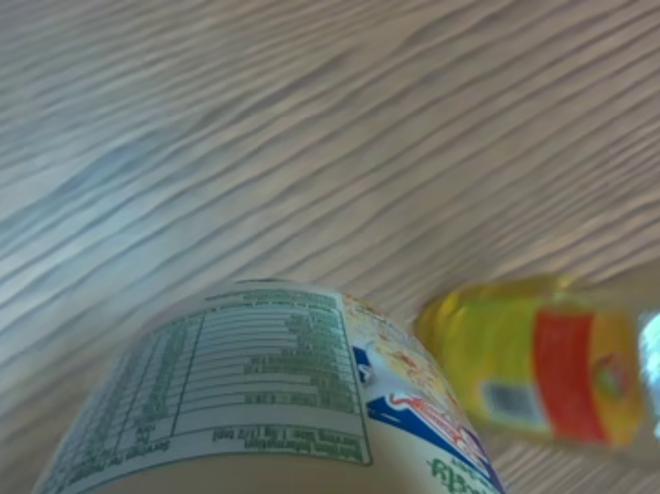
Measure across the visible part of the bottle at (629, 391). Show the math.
True span: about 5.4 cm
Opposite edges: (629, 271), (629, 458)
Span in the image = 458 - 271 = 187 px
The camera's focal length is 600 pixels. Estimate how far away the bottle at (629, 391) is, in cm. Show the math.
Depth = focal length * true span / span in the image = 600 * 5.4 / 187 = 17.3 cm
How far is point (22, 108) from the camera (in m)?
0.23
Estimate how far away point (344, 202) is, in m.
0.26
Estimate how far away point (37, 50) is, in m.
0.23
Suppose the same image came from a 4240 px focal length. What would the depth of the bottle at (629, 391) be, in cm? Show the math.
Depth = focal length * true span / span in the image = 4240 * 5.4 / 187 = 122.4 cm
